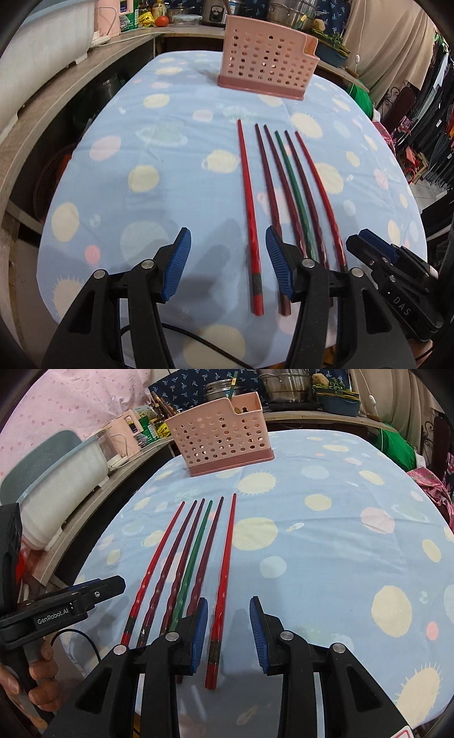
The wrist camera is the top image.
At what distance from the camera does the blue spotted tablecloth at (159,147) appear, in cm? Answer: 19.5
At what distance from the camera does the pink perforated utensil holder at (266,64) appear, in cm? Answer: 25.3
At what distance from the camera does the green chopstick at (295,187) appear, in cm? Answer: 19.1
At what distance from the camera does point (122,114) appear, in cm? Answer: 22.0
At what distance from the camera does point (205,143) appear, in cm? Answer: 20.8
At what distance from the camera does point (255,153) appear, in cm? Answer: 21.3
